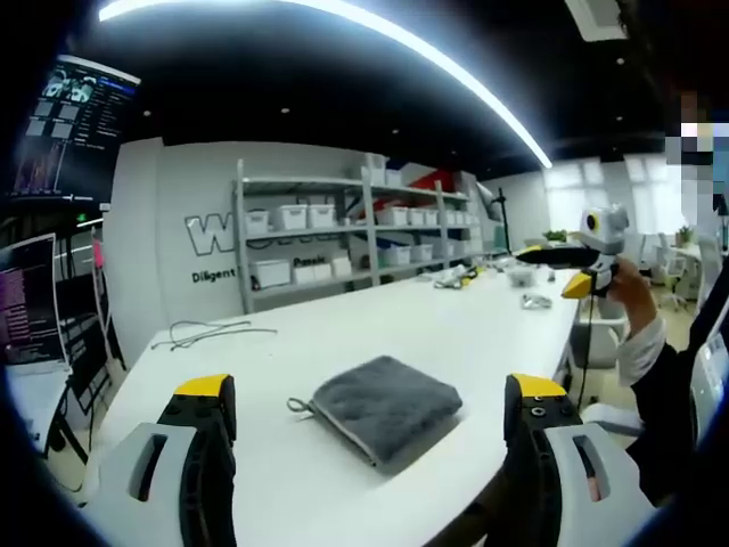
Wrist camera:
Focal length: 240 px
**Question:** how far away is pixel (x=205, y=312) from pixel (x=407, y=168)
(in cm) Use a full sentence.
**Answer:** Pixel (x=205, y=312) lies at a distance from pixel (x=407, y=168) of about 402.6 cm.

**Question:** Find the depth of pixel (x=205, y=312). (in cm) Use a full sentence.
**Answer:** Relative to the camera, pixel (x=205, y=312) sits at a depth of 229.7 cm.

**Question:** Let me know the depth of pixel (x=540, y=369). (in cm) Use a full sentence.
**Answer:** In camera coordinates, pixel (x=540, y=369) has a depth of 37.1 cm.

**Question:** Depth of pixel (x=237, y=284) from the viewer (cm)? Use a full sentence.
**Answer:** Pixel (x=237, y=284) lies at roughly 256.0 cm from the camera.

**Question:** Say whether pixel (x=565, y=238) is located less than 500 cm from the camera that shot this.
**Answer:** yes

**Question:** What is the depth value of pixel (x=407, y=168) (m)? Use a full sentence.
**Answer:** In this image, the depth of pixel (x=407, y=168) is roughly 4.215 m.

